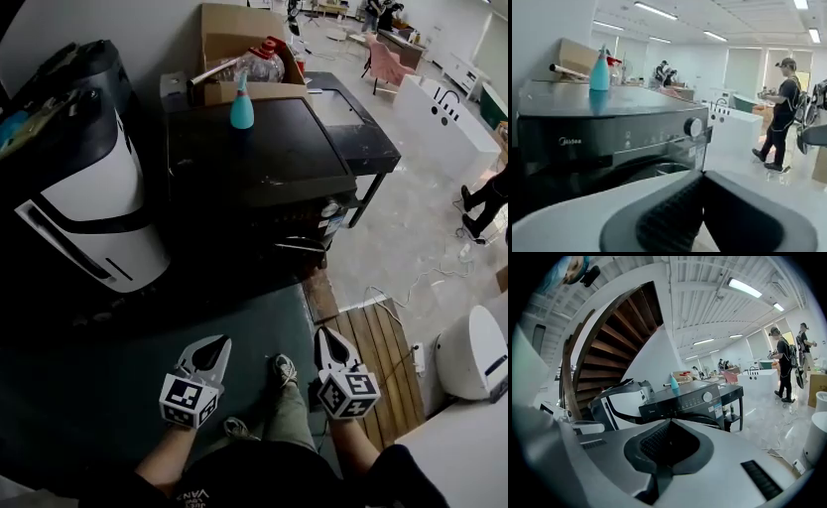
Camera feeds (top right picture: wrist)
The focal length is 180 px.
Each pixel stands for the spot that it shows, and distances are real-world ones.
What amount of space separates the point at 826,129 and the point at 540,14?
1880 millimetres

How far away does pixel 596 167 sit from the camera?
43.4 centimetres

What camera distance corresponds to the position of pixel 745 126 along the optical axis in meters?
2.935

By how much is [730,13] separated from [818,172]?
152.33 inches

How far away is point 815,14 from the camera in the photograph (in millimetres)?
2377

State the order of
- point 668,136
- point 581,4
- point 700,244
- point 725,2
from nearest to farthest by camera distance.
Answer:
point 668,136 < point 700,244 < point 581,4 < point 725,2

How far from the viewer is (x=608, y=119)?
41.8 centimetres

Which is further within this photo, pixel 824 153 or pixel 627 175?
pixel 824 153

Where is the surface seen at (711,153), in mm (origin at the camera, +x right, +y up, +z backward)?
(676, -461, -2927)

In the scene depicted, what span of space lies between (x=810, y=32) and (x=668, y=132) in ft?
14.346

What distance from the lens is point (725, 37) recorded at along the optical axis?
181.17 inches

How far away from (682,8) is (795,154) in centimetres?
424.4

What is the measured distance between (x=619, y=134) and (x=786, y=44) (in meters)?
5.487

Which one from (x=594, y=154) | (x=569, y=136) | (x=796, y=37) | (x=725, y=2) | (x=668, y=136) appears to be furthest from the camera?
(x=796, y=37)

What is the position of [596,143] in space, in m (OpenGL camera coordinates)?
(-0.166, -0.044, -0.416)

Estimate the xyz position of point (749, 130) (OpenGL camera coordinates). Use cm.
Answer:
(135.2, -11.9, -289.5)

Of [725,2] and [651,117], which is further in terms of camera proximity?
[725,2]

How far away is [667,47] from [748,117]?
3810mm

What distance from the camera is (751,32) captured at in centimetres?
438.7

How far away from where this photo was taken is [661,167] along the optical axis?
0.575 metres

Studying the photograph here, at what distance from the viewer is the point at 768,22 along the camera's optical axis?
350.9cm

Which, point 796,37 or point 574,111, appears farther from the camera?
point 796,37

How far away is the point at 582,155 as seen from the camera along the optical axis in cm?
40.3
